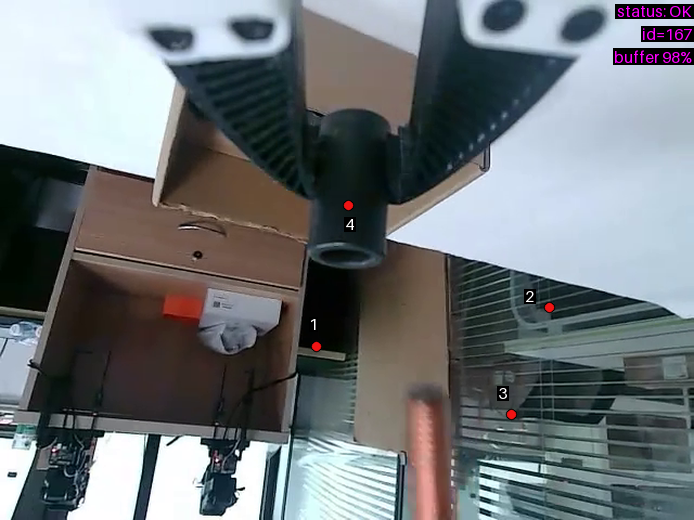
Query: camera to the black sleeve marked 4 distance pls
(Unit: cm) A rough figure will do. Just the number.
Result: 12
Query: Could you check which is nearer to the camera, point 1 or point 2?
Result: point 2
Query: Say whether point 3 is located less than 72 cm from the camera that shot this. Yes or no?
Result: no
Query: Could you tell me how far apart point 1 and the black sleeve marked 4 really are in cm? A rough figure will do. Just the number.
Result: 163
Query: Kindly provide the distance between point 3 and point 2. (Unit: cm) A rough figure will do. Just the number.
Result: 25
